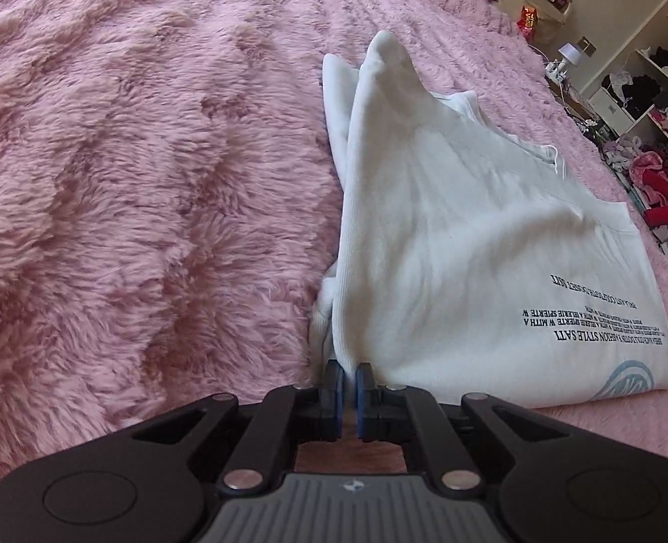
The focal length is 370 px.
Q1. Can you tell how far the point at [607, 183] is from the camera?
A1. 0.549 m, roughly.

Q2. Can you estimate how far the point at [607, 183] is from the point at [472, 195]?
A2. The distance is about 0.533 m.

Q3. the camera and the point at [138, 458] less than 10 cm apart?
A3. Yes.

